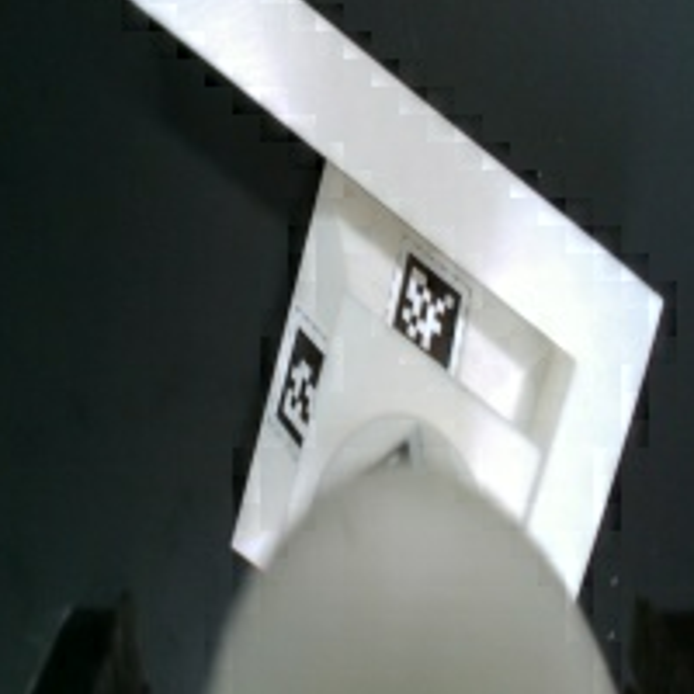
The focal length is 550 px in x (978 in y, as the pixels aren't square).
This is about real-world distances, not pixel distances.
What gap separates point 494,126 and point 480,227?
0.122 feet

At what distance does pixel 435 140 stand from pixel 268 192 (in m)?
0.063

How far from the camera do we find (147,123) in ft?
0.641

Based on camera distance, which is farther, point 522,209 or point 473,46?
point 473,46

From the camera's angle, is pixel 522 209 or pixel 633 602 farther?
pixel 633 602

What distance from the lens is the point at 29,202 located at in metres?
0.199

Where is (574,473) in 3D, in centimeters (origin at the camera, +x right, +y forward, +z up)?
(7.2, 17.3, -2.2)

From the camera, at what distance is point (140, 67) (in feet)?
0.636

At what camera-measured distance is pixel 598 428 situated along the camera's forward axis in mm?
172

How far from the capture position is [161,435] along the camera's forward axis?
20.4 cm

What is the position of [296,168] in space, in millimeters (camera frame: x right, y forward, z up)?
(-18, 195, 36)

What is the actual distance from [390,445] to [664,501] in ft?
0.412

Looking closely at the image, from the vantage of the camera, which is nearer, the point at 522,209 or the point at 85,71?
the point at 522,209

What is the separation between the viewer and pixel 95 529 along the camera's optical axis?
0.683 ft

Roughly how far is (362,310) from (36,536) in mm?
149

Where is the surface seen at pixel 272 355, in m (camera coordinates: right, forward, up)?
(-0.027, 0.201, -0.002)

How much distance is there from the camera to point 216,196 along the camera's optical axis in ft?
0.645

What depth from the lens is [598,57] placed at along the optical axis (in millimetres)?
190

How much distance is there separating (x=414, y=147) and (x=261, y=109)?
0.197 ft

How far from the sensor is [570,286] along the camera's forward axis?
168 millimetres

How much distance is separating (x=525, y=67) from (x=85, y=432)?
0.176m
